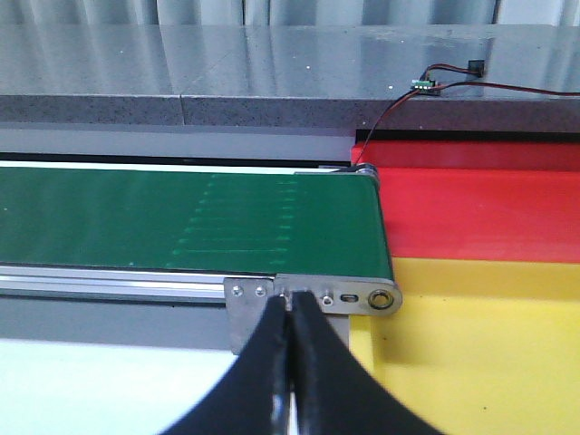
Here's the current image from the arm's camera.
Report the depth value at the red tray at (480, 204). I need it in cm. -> 49.4
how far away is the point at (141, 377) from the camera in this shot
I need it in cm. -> 30.8
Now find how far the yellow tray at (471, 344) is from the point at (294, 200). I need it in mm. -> 173
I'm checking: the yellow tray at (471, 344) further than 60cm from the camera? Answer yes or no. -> No
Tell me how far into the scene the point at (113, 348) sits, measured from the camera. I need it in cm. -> 33.2
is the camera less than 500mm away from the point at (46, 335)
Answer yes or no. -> Yes
